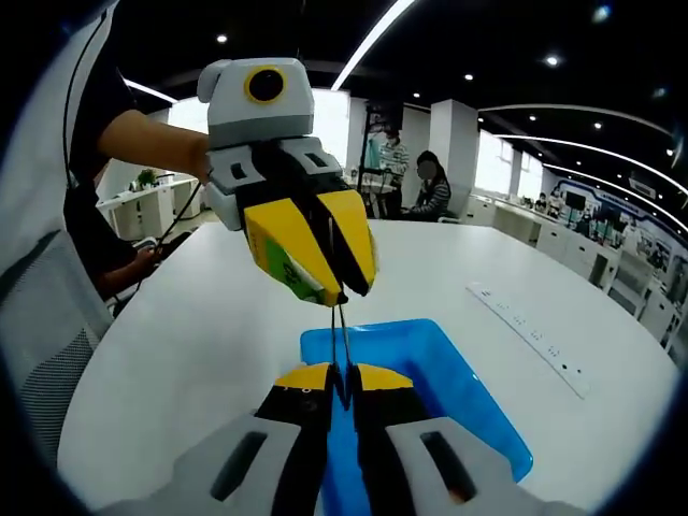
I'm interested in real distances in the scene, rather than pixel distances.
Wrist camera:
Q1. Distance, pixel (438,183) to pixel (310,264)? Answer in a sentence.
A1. The actual distance between pixel (438,183) and pixel (310,264) is close to 7.1 ft.

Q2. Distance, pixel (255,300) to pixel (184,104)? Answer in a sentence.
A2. The actual distance between pixel (255,300) and pixel (184,104) is close to 17.3 ft.

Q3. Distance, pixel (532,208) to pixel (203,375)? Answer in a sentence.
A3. The actual distance between pixel (532,208) and pixel (203,375) is close to 19.3 ft.

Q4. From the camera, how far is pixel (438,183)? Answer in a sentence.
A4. The photo places pixel (438,183) at a depth of 6.3 ft.

